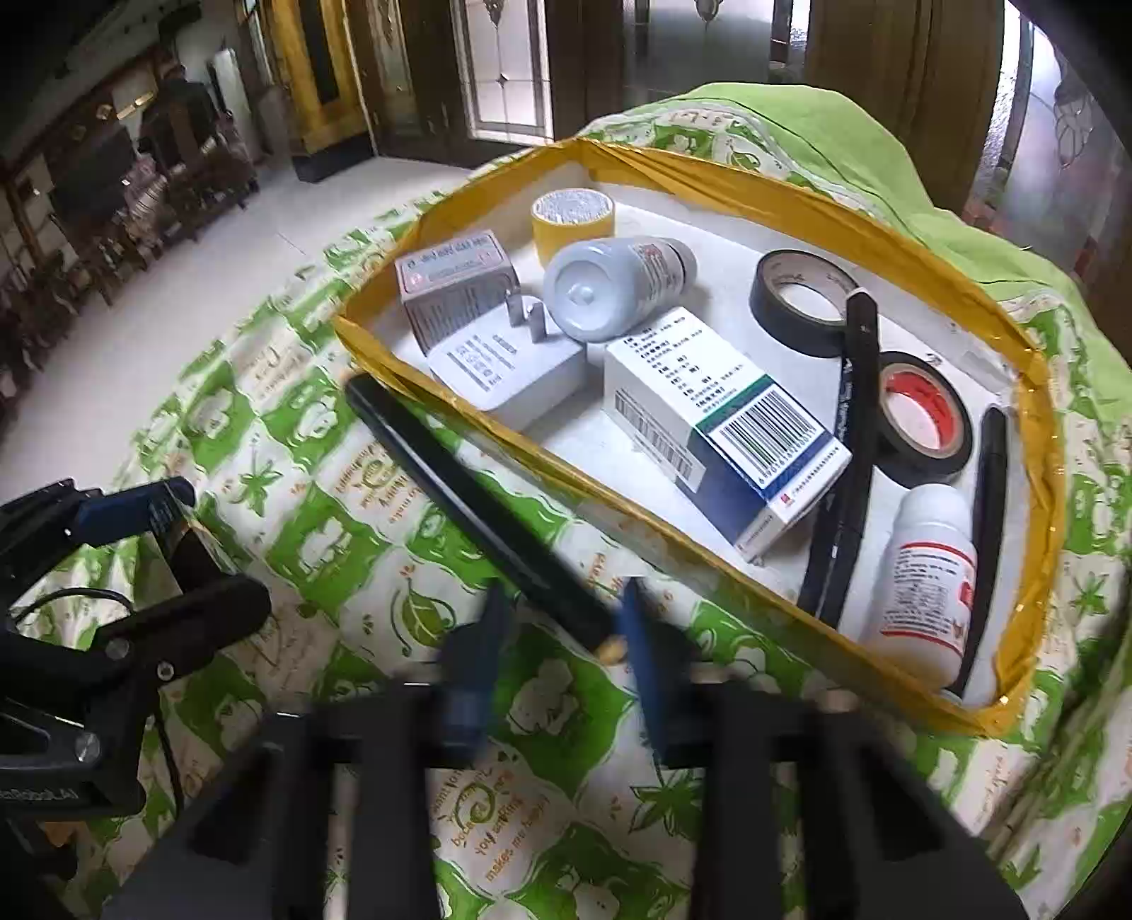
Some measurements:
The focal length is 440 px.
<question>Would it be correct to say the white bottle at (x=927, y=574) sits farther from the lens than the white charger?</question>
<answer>no</answer>
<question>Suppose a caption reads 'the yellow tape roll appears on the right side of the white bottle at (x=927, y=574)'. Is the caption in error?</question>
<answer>yes</answer>
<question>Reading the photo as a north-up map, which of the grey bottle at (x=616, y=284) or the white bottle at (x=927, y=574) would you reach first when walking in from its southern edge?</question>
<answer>the white bottle</answer>
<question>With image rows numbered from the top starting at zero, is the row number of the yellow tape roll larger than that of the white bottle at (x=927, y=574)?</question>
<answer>no</answer>
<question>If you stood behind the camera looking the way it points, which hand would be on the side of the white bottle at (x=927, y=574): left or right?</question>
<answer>right</answer>
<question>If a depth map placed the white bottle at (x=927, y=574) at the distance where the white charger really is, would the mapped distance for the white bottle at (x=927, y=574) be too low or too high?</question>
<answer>too high</answer>
